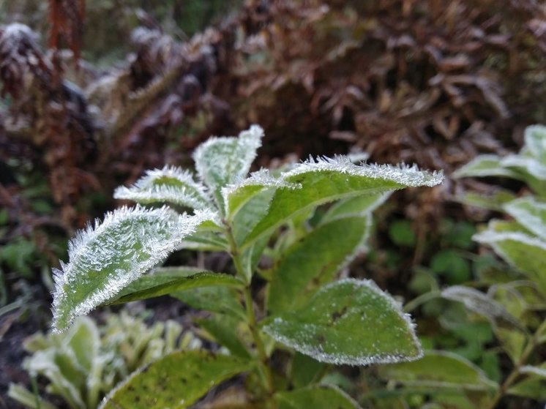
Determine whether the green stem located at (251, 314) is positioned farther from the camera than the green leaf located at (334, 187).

Yes.

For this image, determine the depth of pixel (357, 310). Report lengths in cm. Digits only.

20.0

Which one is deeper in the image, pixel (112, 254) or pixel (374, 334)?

pixel (374, 334)

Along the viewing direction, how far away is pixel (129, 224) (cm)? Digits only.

16.3

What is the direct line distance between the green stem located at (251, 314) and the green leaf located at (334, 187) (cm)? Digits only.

7.4

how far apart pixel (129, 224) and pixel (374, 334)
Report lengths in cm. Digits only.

8.9

